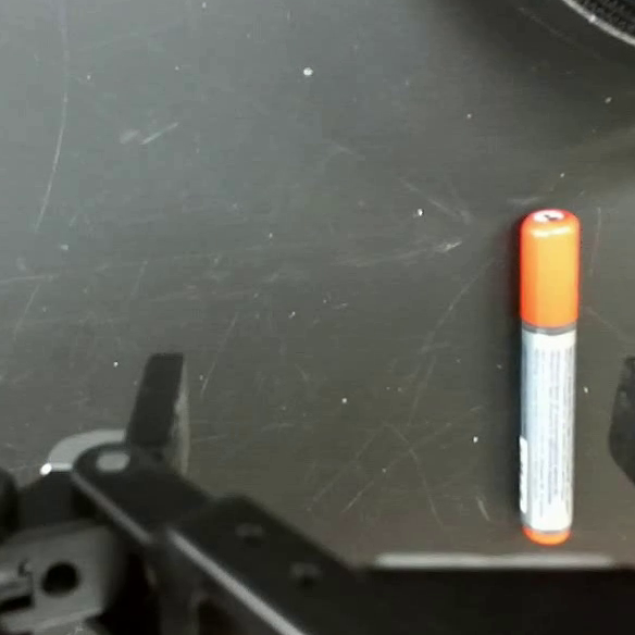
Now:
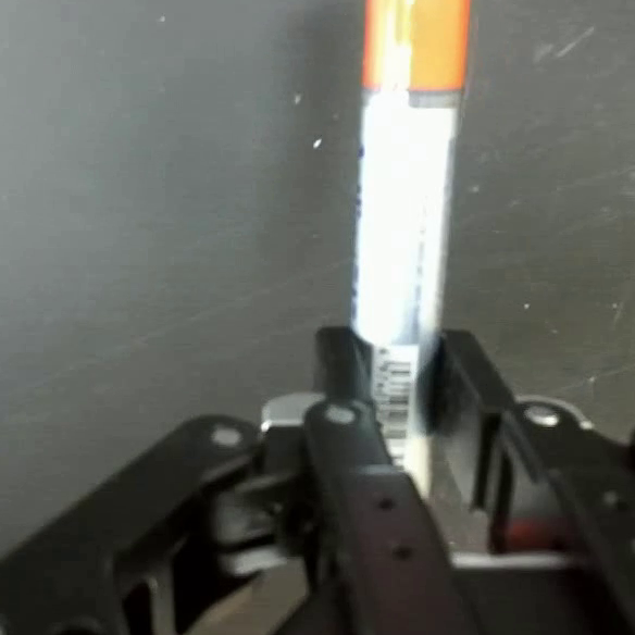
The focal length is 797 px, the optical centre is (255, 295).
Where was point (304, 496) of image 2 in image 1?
on the gripper
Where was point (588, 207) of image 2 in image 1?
[175, 282]
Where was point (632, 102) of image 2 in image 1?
[214, 196]
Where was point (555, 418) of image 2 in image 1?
on the gripper
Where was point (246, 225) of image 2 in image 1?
out of view
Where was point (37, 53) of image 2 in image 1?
out of view
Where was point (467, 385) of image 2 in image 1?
on the gripper
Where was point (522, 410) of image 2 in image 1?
on the gripper
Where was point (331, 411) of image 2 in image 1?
on the gripper
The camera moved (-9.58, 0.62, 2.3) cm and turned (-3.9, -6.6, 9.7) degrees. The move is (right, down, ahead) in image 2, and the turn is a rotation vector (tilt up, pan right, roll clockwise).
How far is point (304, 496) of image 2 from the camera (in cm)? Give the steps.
Match in image 1: it moves with the camera, so can't triangulate
Depth by eye ≈ 12.1 cm
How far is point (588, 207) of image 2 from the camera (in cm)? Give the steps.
Match in image 1: (175, 282)
Lens distortion: small
Without the rotation = (175, 282) rotated by (3.9, 6.6, -9.7) degrees = (261, 234)
Disparity in x = 261 - 588 = -327 px
Pixels from centre = 261 - 255 = 6 px
Depth = (focal length · move right - pixels from centre · move ahead) / disparity = (797 · (-9.58) - 6 · 2.3) / (-327) = (-7635.26 - 13.8) / (-327) = -7649.06 / (-327) = 23.4 cm
